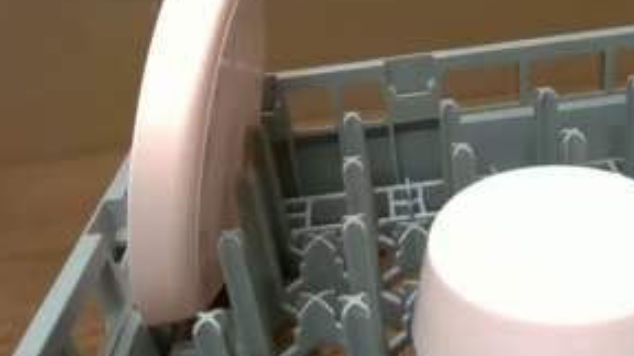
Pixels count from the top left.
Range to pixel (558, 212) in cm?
27.2 centimeters.
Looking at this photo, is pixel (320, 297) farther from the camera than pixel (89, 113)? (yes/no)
No.
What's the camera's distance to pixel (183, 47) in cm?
26.8 centimeters.
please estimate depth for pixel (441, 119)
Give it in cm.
40.0 centimeters.
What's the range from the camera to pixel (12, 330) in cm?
43.1 centimeters.
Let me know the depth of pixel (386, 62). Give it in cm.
42.4 centimeters.
